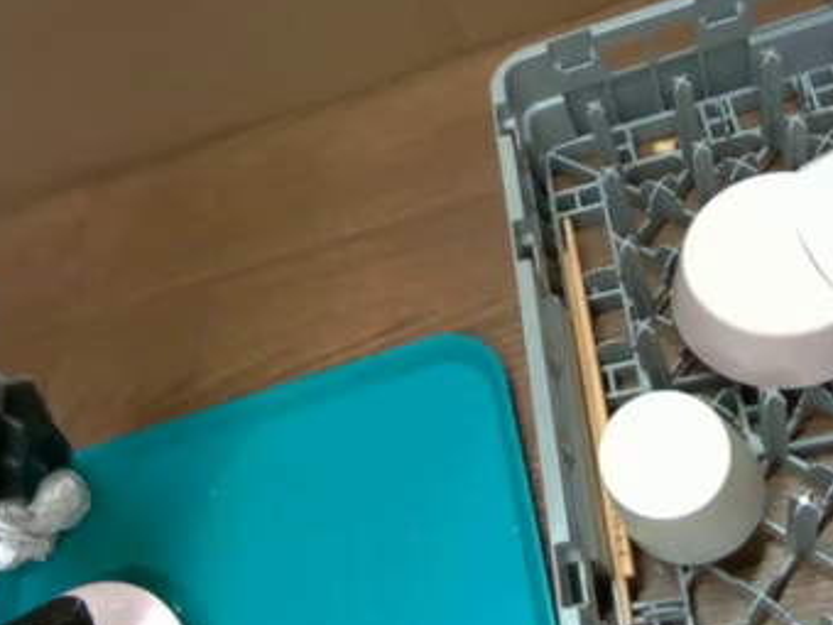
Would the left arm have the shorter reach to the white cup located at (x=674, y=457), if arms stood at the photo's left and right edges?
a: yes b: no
b
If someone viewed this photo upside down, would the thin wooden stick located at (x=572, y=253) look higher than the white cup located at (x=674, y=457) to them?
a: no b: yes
a
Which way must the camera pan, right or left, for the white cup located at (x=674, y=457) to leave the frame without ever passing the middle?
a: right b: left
b
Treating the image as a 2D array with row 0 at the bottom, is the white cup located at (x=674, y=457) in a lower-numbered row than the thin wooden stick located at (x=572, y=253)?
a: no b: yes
b
